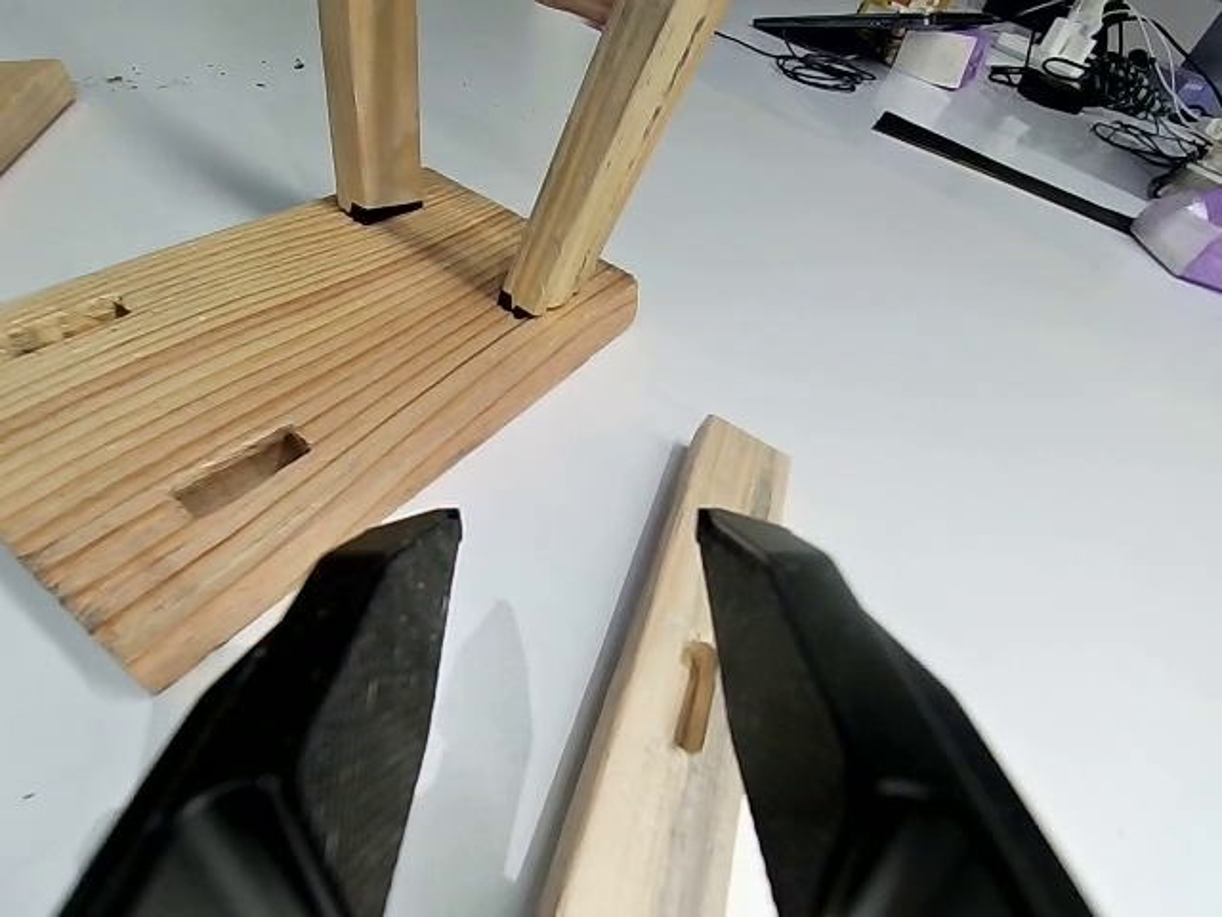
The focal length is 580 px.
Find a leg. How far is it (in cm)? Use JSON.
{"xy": [655, 39], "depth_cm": 15.9}
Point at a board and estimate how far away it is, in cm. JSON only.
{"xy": [226, 400], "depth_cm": 17.0}
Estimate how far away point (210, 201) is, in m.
0.271
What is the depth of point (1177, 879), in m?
0.148
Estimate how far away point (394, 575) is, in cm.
7.6
